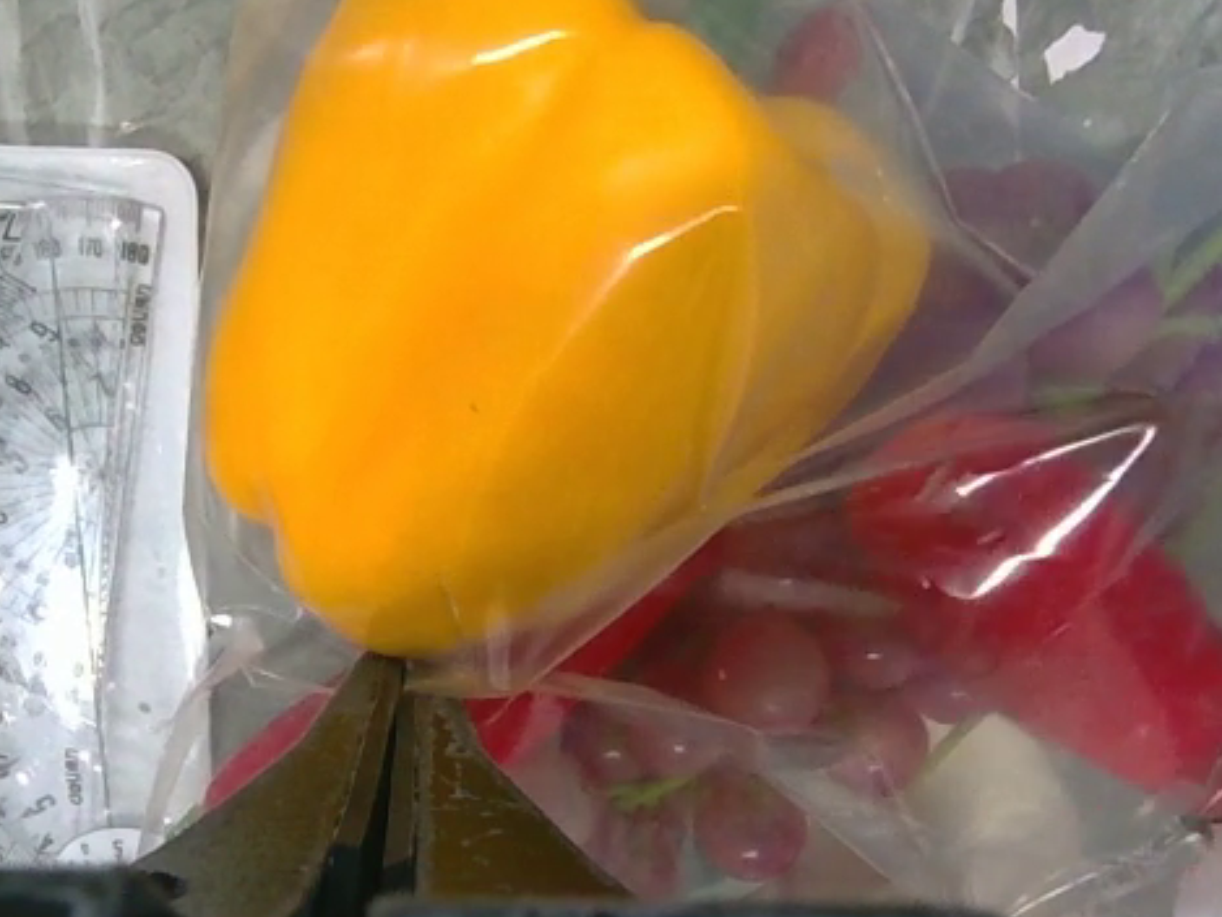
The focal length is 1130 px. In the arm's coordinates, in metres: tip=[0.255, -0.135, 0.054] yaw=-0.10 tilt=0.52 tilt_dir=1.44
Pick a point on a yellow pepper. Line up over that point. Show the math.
Yellow pepper: pixel (582, 272)
Where the gripper would land: (414, 541)
Gap right in the picture ≈ 0.018 m
Gap up in the picture ≈ 0.055 m
Picture right, in the arm's axes = (cos(yaw), sin(yaw)) = (cos(-0.10), sin(-0.10)) = (0.995, -0.100)
Picture up, in the arm's axes = (-sin(yaw), cos(yaw)) = (0.100, 0.995)
Move = gap right × picture right + gap up × picture up = 0.018 × (0.995, -0.100) + 0.055 × (0.100, 0.995) = (0.023, 0.053) m
New position = tip + move = (0.255, -0.135) + (0.023, 0.053) = (0.278, -0.082) m
Length of the move = √(0.023² + 0.053²) = 0.058 m
Lined up before moving (within 0.02 m)? 0.058 ≥ 0.02, so no
